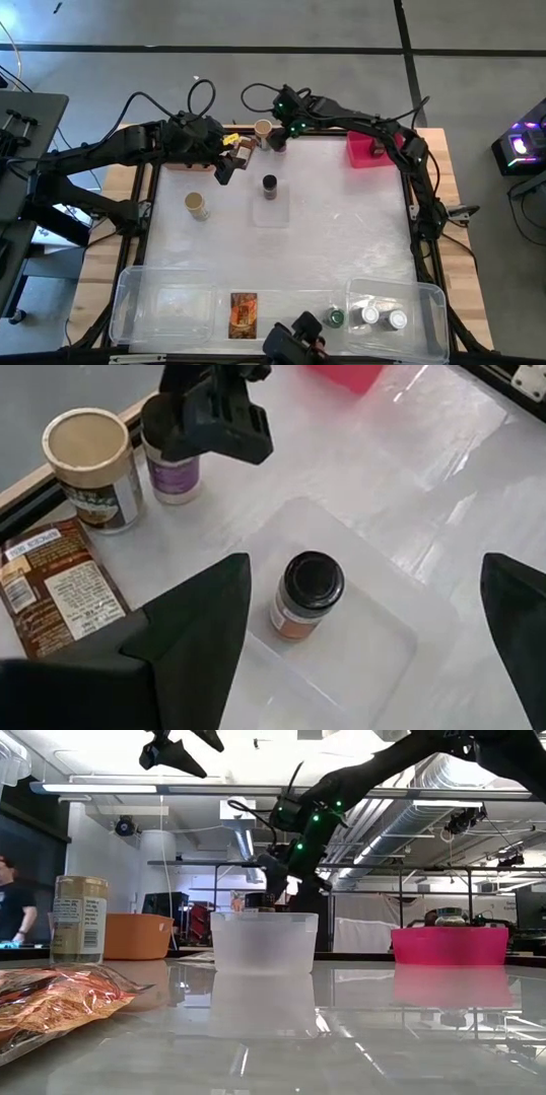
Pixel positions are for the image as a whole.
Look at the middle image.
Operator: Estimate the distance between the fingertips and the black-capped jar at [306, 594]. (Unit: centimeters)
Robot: Approximately 20.3 centimeters
